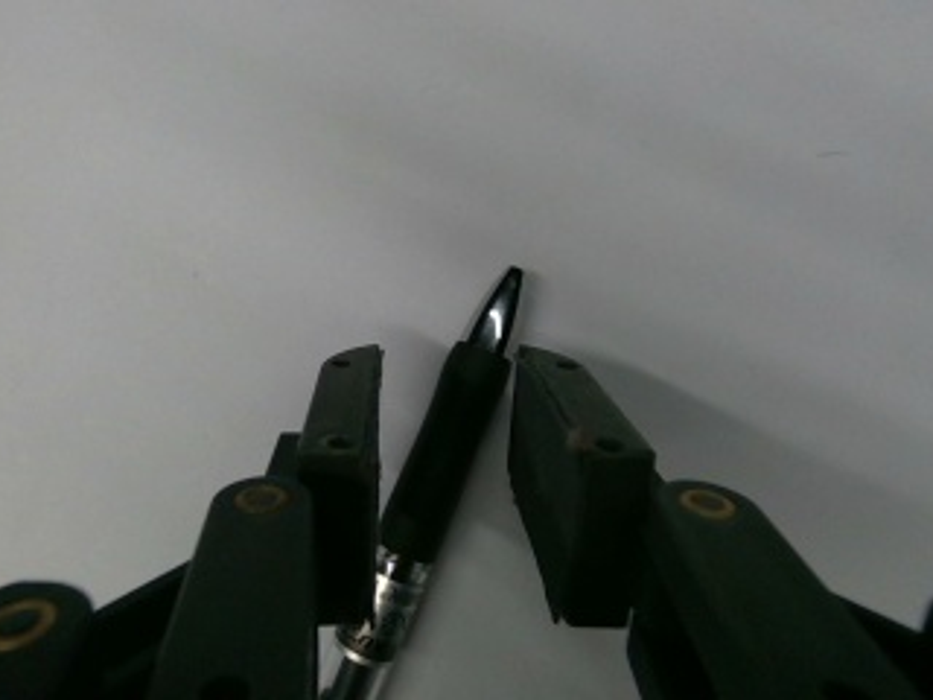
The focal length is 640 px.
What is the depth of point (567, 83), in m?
0.123
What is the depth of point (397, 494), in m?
0.113
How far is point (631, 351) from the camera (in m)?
0.117
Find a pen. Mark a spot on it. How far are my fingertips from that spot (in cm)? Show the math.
Where the fingertips would meet: pixel (434, 386), depth: about 11.2 cm
Pen: pixel (467, 392), depth: about 11.2 cm
Ahead = object depth - fingertip depth = 11.2 - 11.2 = 0.0 cm
Right of the fingertips: about 0.6 cm
Down from the fingertips: about 0.1 cm
Straight-line distance = sqrt(ahead^2 + right^2 + down^2) = sqrt(0.0^2 + 0.6^2 + 0.1^2) = 0.6 cm
